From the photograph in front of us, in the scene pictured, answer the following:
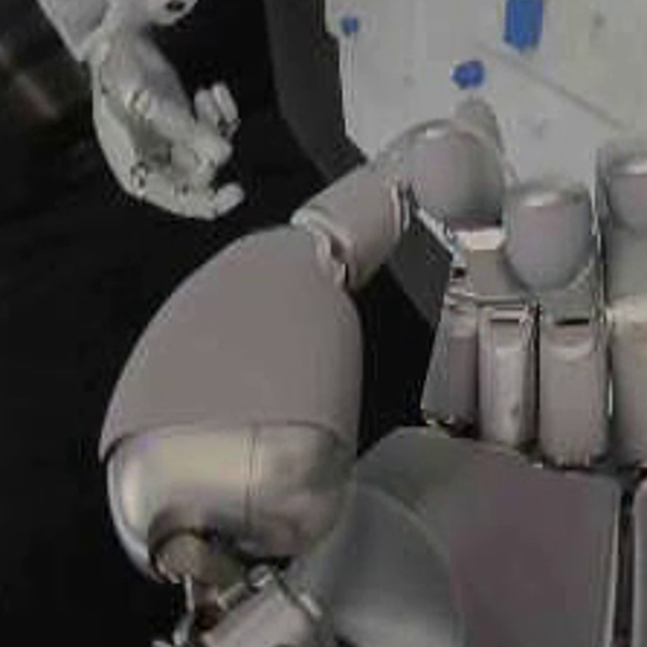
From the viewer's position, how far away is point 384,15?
0.268 metres

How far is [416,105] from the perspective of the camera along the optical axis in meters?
0.288

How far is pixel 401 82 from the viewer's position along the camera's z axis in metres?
0.291

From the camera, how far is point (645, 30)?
3.95 inches

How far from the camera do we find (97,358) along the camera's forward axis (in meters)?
0.820

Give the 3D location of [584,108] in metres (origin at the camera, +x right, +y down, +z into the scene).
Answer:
(0.127, -0.080, 0.150)

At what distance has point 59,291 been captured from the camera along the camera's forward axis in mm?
901

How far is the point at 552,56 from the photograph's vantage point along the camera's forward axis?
148 mm

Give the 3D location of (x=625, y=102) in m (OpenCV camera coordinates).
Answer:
(0.129, -0.071, 0.123)

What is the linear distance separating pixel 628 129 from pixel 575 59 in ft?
0.121

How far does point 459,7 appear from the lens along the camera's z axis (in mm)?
196

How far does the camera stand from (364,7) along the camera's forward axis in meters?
0.287

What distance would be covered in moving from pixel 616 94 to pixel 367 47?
9.58 inches

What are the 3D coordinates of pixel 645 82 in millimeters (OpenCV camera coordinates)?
(137, -77, 116)
